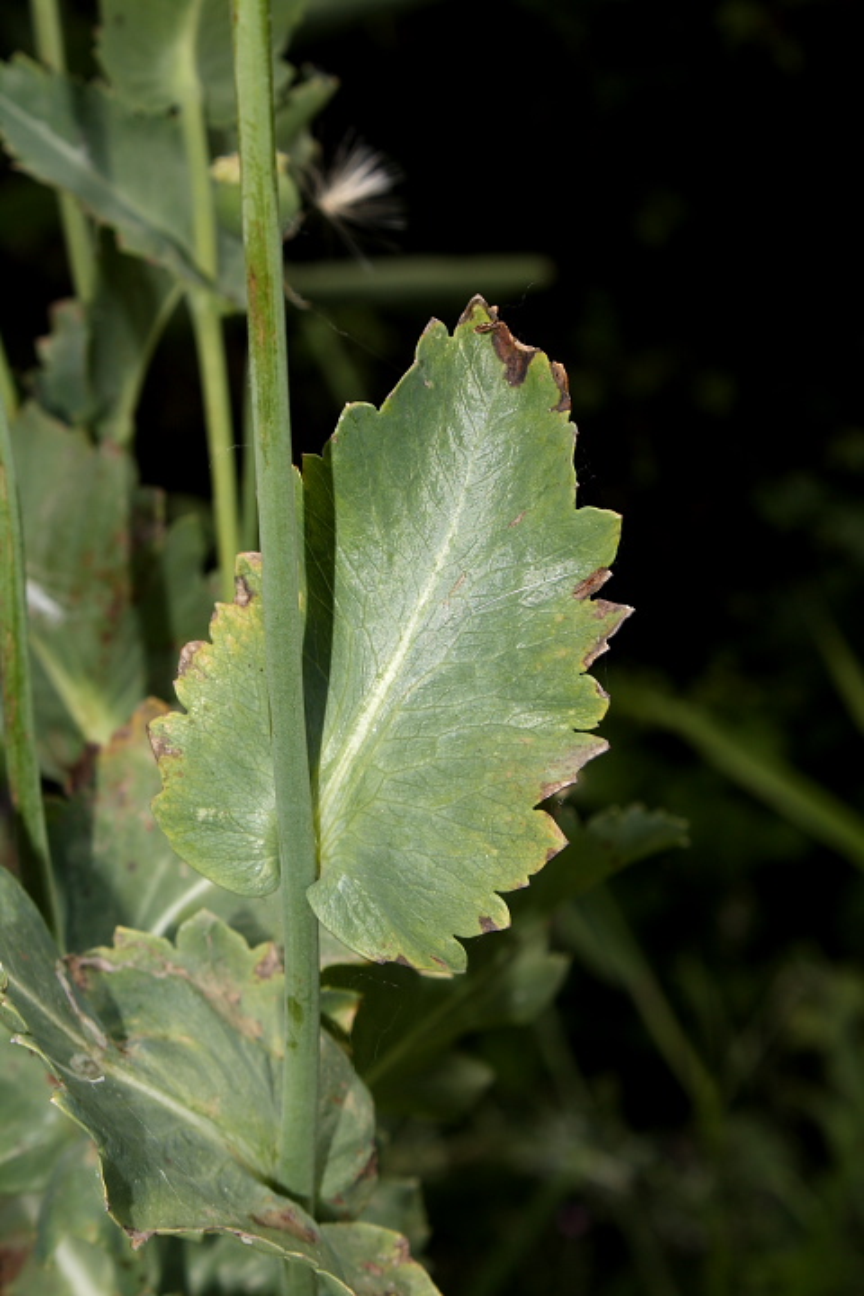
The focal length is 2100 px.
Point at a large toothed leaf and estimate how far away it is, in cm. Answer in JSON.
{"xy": [414, 661], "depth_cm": 29.4}
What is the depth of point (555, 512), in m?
0.28
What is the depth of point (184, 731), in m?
0.29
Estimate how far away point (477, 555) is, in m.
0.29
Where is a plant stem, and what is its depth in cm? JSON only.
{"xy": [207, 326], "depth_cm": 40.6}
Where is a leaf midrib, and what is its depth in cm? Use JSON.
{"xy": [395, 666], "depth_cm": 29.4}
